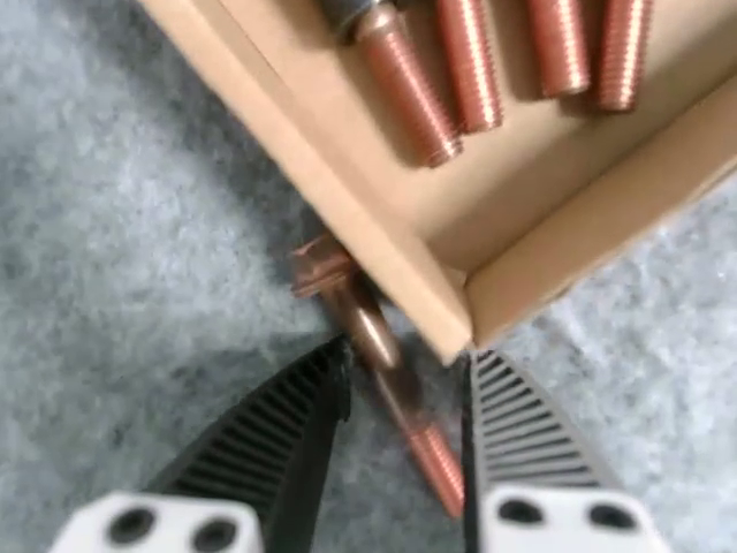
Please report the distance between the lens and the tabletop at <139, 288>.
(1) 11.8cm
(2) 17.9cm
1

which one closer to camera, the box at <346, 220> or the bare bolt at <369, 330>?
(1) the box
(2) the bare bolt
1

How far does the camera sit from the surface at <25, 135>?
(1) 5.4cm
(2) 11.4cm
2

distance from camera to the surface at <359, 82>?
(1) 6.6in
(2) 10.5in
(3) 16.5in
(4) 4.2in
4

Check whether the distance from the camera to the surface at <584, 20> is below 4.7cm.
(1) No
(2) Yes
1

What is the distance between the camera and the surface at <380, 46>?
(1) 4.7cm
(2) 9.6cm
2

